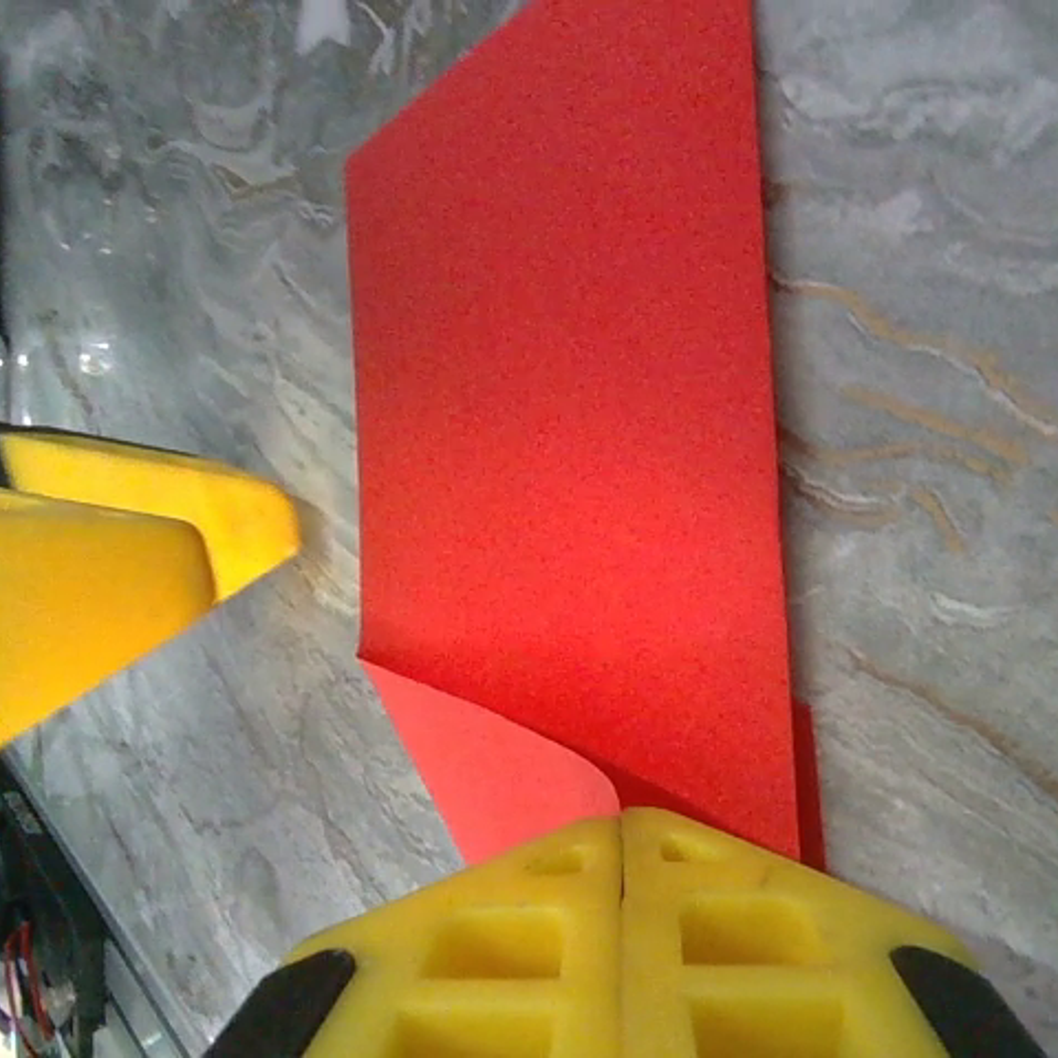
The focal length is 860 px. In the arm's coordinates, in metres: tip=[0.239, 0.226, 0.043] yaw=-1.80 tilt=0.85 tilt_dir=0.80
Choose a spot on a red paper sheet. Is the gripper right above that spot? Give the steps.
Red paper sheet: pixel (574, 611)
Spot straight below the gripper: (758, 794)
Offset right in the picture ≈ -0.035 m
Offset up in the picture ≈ 0.022 m
Picture right, in the arm's axes = (cos(yaw), sin(yaw)) = (cos(-1.80), sin(-1.80)) = (-0.227, -0.974)
Picture up, in the arm's axes = (-sin(yaw), cos(yaw)) = (0.974, -0.227)
Move = offset right × picture right + offset up × picture up = -0.035 × (-0.227, -0.974) + 0.022 × (0.974, -0.227) = (0.029, 0.029) m
Target = tip + move = (0.239, 0.226) + (0.029, 0.029) = (0.268, 0.255) m
Distance to move = √(0.029² + 0.029²) = 0.041 m
Lined up (within 0.02 m)? 0.041 ≥ 0.02, so no
